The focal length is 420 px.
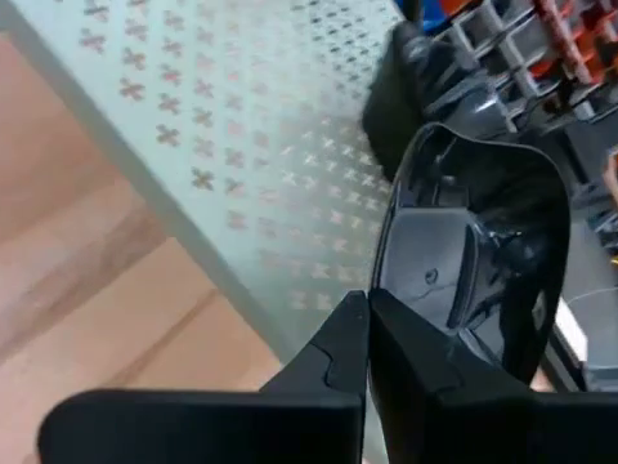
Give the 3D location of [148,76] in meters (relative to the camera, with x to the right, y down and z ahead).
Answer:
(-0.048, -0.047, 0.126)

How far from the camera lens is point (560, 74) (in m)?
1.693

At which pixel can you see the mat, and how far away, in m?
(231, 142), 0.139 m

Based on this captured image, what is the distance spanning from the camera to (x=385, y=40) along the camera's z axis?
236mm

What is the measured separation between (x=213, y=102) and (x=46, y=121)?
15.2 cm

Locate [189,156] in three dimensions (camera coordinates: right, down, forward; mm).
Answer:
(-36, -23, 126)

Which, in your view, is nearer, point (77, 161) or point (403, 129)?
point (403, 129)

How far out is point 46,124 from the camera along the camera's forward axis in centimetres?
23.5

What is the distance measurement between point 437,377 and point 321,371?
17 mm

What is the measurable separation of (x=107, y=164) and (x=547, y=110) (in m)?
1.970

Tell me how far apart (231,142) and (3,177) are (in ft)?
0.489

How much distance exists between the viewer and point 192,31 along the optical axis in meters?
0.143

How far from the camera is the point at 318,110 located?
0.575ft

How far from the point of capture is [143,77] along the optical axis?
4.89 inches

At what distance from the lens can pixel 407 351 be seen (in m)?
0.070

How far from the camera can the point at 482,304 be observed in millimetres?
129

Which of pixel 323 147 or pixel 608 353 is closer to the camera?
pixel 323 147

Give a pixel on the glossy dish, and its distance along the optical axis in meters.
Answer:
(474, 258), 0.130 meters

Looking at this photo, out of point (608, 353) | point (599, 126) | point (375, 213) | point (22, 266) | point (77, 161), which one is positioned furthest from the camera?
point (608, 353)
